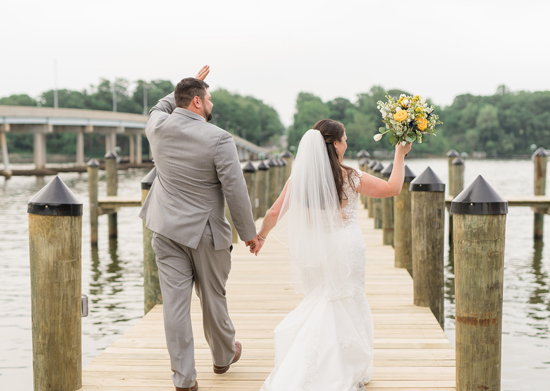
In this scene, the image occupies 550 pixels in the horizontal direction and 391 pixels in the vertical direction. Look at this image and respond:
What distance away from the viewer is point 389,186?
385 centimetres

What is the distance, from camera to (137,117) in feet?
227

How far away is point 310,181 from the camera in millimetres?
3767

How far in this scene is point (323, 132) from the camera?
3794 millimetres

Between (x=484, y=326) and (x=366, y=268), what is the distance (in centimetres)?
444

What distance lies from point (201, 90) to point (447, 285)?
315 inches

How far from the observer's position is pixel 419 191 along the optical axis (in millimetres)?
5484

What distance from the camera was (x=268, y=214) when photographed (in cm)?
393

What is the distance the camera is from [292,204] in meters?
3.83

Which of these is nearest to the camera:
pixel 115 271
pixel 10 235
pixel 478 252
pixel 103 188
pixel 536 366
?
pixel 478 252

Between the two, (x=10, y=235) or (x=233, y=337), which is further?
(x=10, y=235)

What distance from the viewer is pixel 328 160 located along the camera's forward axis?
3777mm

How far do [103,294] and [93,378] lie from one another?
6587 millimetres

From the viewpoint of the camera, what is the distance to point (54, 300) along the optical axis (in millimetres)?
3485

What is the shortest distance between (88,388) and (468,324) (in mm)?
2341

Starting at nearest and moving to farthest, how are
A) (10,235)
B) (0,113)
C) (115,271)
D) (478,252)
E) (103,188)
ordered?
(478,252)
(115,271)
(10,235)
(103,188)
(0,113)

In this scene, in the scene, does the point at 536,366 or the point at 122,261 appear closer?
the point at 536,366

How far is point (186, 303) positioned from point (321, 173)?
1154 millimetres

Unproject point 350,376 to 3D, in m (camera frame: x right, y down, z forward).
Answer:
(0.45, 1.08, 3.52)

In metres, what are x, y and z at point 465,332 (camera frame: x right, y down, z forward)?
(1.12, 0.81, 3.50)

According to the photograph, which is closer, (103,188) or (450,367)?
(450,367)

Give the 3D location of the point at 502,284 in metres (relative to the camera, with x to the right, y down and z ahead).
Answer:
(1.27, 0.50, 3.33)

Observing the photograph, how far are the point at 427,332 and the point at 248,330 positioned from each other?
1.49m
